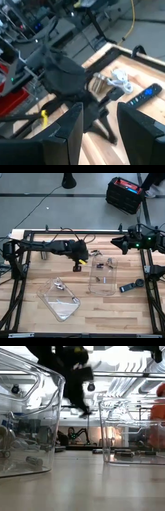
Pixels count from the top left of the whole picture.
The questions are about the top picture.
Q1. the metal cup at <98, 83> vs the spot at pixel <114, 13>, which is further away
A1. the spot at pixel <114, 13>

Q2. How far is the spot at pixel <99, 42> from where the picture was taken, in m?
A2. 2.902 m

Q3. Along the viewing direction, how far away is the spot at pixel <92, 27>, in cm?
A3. 356.9 cm

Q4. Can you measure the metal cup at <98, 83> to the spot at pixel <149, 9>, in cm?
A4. 281.1 cm

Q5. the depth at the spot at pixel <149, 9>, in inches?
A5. 109.1 in

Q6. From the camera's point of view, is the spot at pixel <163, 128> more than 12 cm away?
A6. nope

